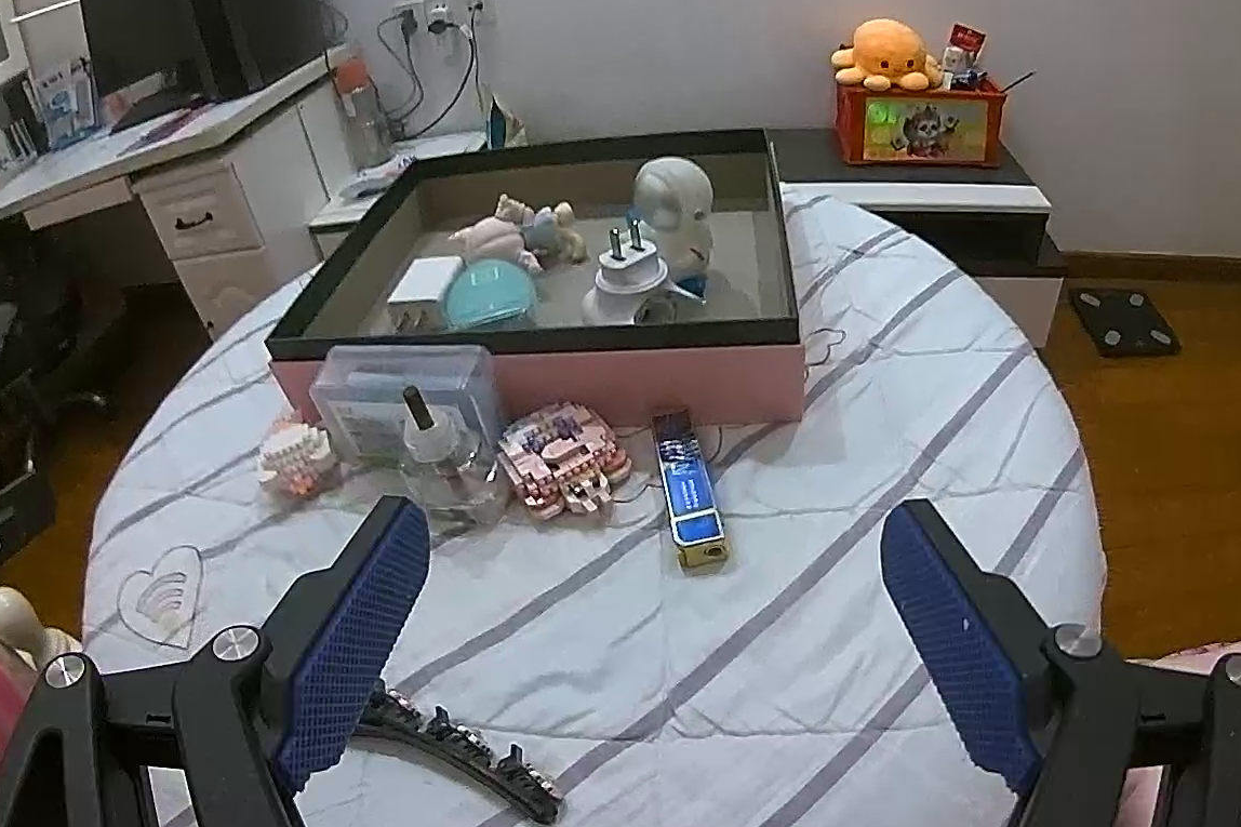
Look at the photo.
In the camera image, the orange plush is absent from which side of the pink brick model: right or left? Answer in JSON.
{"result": "left"}
Sweeping a ruler's edge bottom-to-top across the picture, which object does it meet first, the orange plush or the pink brick model? Answer in JSON.
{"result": "the pink brick model"}
In a per-half count of items, which half's total, right or left, does the orange plush add to? Answer in JSON.
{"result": "right"}
Suppose someone stood far beyond both objects, looking straight back toward the camera. Which would be farther from them, the orange plush or the pink brick model? Answer in JSON.
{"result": "the pink brick model"}
If a report wrongly lists one of the pink brick model or the orange plush as the smaller, which one does it list? Answer in JSON.
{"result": "the orange plush"}
After a quarter turn clockwise of the image, which of the pink brick model or the orange plush lies closer to the left edge? Answer in JSON.
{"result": "the pink brick model"}
